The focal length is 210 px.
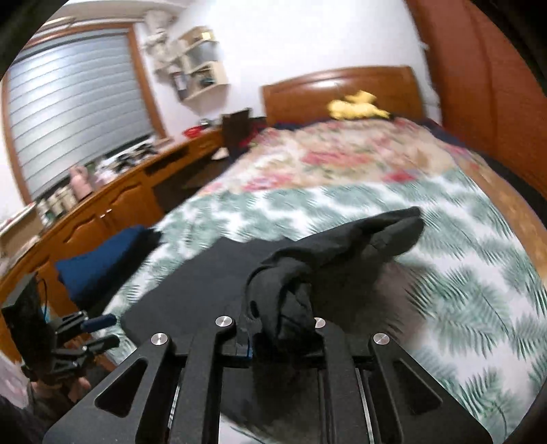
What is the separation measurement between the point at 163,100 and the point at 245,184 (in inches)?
65.51

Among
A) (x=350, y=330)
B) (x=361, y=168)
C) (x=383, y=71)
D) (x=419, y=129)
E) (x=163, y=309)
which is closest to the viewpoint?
(x=350, y=330)

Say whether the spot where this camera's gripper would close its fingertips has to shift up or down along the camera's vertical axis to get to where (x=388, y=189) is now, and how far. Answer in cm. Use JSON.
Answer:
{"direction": "up", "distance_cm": 14.9}

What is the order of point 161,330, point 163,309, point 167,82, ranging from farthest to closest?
1. point 167,82
2. point 163,309
3. point 161,330

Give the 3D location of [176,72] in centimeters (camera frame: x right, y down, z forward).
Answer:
(-99.3, -169.4, 168.2)

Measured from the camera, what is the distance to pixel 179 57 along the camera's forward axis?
1575 mm

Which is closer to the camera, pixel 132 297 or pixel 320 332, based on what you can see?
pixel 320 332

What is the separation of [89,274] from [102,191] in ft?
2.638

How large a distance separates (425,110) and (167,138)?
8.088ft

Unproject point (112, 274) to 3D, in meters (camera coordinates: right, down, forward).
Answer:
(-0.427, 0.130, 0.456)

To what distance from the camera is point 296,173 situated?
86.3 centimetres

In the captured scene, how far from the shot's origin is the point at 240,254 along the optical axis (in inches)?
18.41

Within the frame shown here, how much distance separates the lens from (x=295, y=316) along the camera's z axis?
0.081 meters

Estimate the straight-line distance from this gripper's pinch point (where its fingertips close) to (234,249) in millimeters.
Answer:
366

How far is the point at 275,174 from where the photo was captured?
0.938 m

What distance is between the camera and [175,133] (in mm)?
1901

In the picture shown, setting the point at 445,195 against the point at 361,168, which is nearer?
the point at 445,195

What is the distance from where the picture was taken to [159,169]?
54.16 inches

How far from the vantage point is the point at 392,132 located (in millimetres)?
1093

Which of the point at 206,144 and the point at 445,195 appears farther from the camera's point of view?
the point at 206,144

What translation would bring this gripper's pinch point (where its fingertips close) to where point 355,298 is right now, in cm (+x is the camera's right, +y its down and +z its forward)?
(13.4, 7.2, 15.9)

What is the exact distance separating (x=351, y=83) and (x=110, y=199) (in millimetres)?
2004

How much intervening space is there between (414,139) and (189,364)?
1.286m

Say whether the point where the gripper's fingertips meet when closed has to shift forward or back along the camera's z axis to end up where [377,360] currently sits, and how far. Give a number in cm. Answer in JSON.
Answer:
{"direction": "back", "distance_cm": 7.6}

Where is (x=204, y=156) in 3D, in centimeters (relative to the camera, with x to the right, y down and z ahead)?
(-58.0, -64.8, 181.5)

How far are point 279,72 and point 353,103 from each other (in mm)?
782

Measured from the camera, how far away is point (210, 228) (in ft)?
2.121
